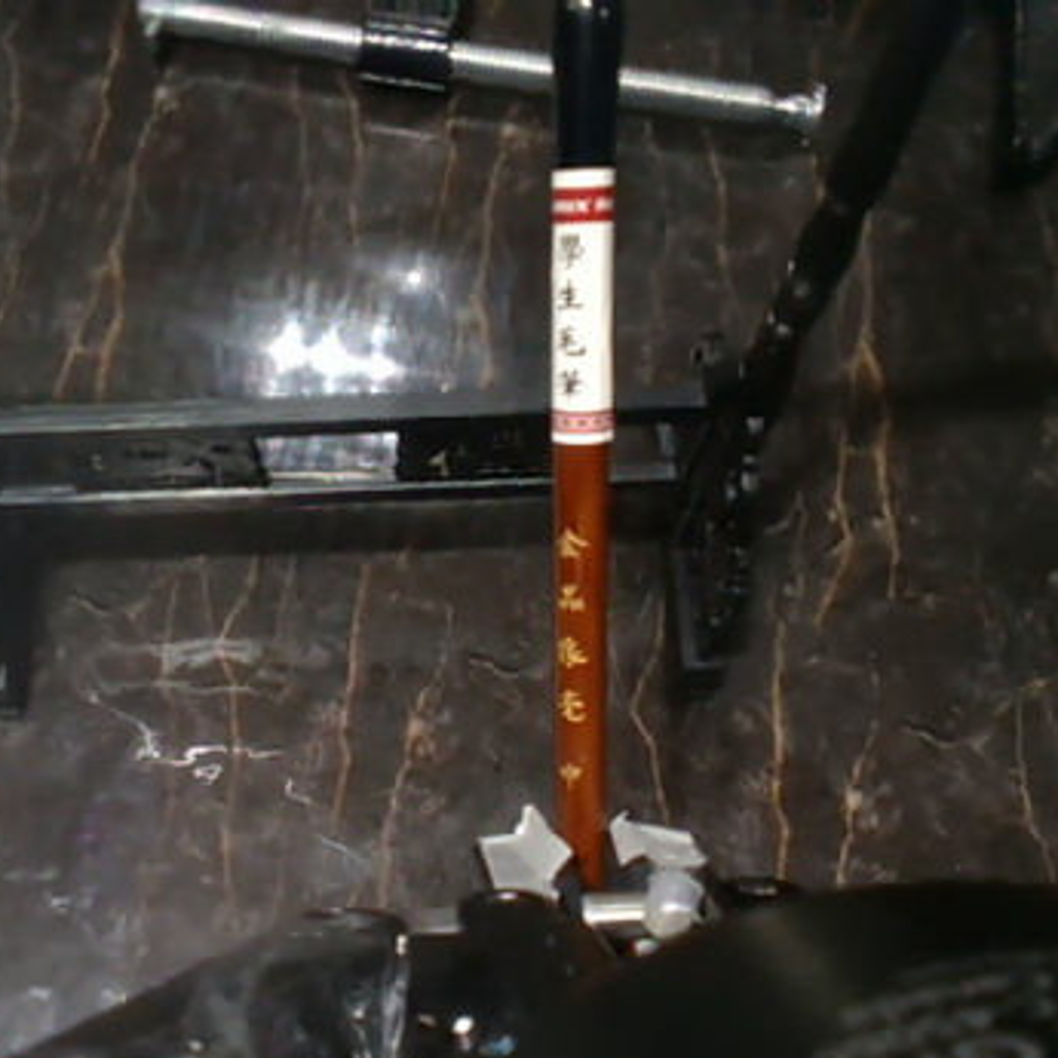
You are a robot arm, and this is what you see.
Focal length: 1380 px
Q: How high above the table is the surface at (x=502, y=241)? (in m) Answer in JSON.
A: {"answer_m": 0.000}
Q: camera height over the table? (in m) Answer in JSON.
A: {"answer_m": 0.466}
